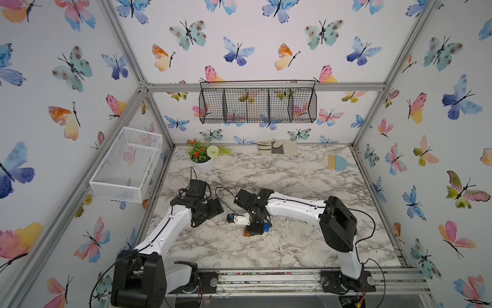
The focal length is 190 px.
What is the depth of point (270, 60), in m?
0.88
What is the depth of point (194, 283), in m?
0.67
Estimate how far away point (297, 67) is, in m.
0.90
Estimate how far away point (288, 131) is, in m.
1.21
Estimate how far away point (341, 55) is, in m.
0.86
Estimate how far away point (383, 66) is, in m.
0.90
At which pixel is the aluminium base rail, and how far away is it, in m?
(273, 283), 0.764 m
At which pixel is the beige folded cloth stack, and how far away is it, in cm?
(288, 147), 122.6 cm
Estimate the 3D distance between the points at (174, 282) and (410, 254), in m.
0.95
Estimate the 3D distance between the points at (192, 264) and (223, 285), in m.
0.18
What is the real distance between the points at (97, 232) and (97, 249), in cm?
6.3
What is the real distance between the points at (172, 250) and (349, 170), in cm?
99.9
